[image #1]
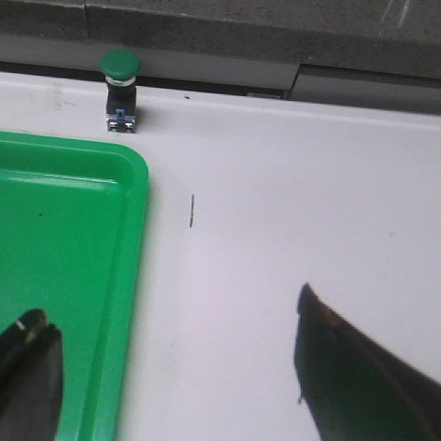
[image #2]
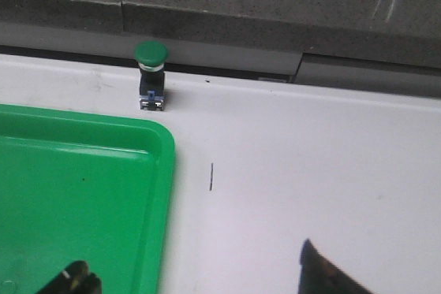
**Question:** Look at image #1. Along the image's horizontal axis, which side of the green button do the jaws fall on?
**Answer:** right

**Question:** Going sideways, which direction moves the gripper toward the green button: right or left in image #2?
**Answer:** left

